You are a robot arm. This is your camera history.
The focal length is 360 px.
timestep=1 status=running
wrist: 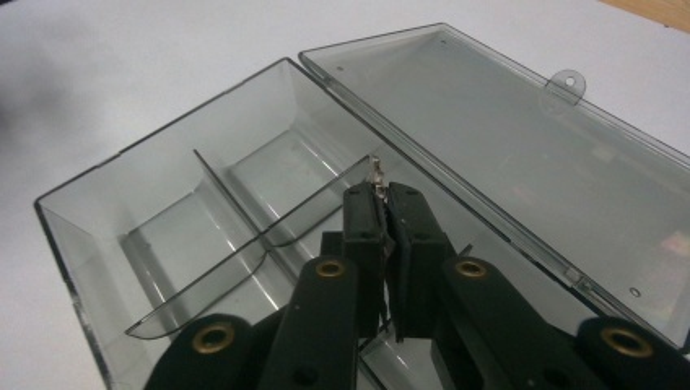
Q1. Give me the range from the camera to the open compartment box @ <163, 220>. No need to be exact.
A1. Maybe 18 cm.

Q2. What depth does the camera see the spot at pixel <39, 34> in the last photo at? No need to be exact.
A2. Approximately 28 cm.

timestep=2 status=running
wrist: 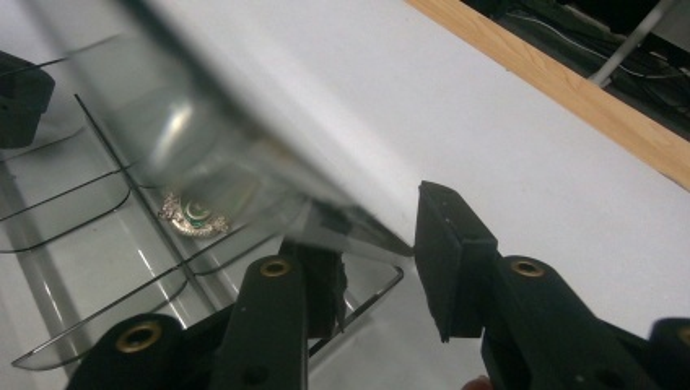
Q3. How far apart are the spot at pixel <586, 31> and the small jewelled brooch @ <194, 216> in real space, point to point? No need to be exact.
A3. My estimate is 211 cm.

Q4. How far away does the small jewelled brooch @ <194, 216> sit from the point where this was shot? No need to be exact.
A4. Depth: 18 cm.

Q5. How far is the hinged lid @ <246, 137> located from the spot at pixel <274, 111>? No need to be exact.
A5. roughly 3 cm

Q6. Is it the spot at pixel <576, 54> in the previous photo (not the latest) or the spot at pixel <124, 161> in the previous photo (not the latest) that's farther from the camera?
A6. The spot at pixel <576, 54> in the previous photo (not the latest).

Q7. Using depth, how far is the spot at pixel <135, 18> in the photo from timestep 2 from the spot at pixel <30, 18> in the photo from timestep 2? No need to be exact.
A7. The distance is about 7 cm.

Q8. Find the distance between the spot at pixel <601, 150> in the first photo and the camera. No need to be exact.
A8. It's about 18 cm away.

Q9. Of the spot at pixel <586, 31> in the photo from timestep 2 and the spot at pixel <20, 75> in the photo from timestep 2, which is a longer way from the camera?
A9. The spot at pixel <586, 31> in the photo from timestep 2 is farther.

